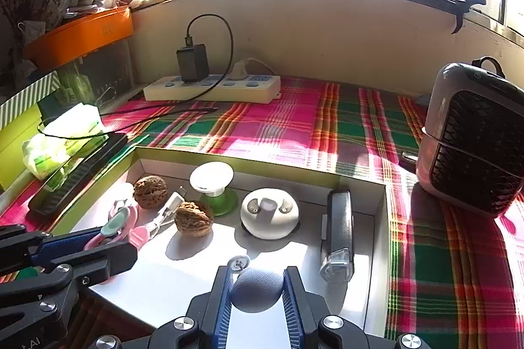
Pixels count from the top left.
Left/right direction to push the power strip to the small heater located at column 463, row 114: right.
In the image, the small grey-white ball is, relative to the small heater, on the left.
With the orange tray located at column 77, row 38 as the reference, the power strip lies to the right in the picture.
the on-screen vertical direction for getting the orange tray located at column 77, row 38 to the small heater is down
Toward the orange tray located at column 77, row 38, the small grey-white ball must move in the image in this vertical direction: up.
The small grey-white ball is the target; the vertical direction the power strip needs to travel in the image is down.
In terms of distance from the viewer, the small heater is, compared with the orange tray located at column 77, row 38, closer.
the small grey-white ball is the destination; in depth from the camera, the power strip goes closer
